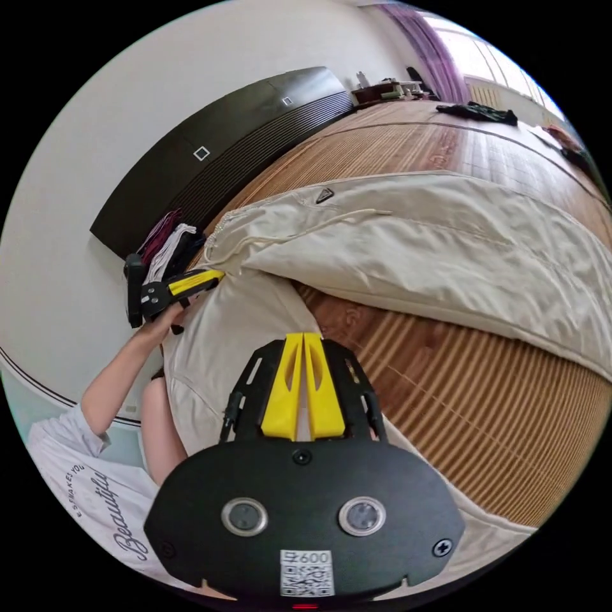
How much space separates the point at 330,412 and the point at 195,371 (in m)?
0.305

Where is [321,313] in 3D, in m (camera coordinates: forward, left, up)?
(0.207, -0.019, 0.000)

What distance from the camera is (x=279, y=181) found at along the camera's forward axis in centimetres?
51.2

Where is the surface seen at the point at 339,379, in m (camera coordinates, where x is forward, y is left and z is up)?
(0.080, -0.016, -0.031)

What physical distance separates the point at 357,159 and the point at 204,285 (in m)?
0.472

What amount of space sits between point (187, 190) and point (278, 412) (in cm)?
118.6

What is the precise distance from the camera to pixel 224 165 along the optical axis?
2.531ft

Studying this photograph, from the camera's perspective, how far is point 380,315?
0.566 ft

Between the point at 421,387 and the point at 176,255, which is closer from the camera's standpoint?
the point at 421,387

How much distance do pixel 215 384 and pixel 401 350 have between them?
256 millimetres

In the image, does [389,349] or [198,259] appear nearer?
[389,349]

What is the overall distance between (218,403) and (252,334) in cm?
11.8

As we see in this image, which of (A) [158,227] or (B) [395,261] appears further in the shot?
(A) [158,227]

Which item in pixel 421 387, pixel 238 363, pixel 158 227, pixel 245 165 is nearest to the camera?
pixel 421 387

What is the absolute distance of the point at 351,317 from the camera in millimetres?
188

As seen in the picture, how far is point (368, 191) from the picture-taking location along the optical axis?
24.1cm

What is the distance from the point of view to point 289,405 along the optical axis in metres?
0.068

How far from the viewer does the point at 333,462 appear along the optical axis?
4.2 cm

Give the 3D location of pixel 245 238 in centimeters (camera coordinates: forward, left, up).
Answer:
(34.7, 12.4, 15.7)

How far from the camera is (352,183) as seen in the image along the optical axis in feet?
0.935

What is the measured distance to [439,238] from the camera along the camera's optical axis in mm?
154

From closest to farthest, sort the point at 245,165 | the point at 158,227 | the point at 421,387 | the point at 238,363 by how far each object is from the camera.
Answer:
1. the point at 421,387
2. the point at 238,363
3. the point at 158,227
4. the point at 245,165

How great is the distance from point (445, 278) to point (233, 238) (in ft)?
1.423
